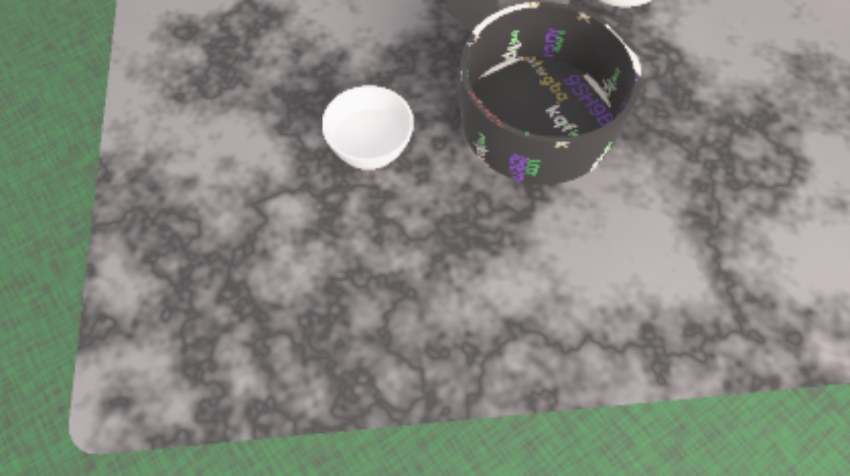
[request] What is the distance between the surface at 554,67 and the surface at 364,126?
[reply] about 0.124 metres
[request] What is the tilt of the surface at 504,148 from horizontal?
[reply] about 87 deg
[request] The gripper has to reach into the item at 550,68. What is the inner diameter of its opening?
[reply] about 0.091 metres
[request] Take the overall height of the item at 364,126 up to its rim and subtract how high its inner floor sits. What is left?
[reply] about 0.015 metres
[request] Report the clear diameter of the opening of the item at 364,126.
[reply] about 0.049 metres
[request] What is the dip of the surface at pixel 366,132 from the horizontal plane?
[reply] about 0 deg
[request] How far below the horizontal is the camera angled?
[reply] about 63 deg
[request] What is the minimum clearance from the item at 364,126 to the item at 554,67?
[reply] about 0.028 metres
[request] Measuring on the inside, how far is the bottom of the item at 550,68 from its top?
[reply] about 0.042 metres
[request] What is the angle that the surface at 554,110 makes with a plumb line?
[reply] about 90 deg
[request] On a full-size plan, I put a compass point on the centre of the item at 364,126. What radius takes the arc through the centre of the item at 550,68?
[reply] about 0.102 metres
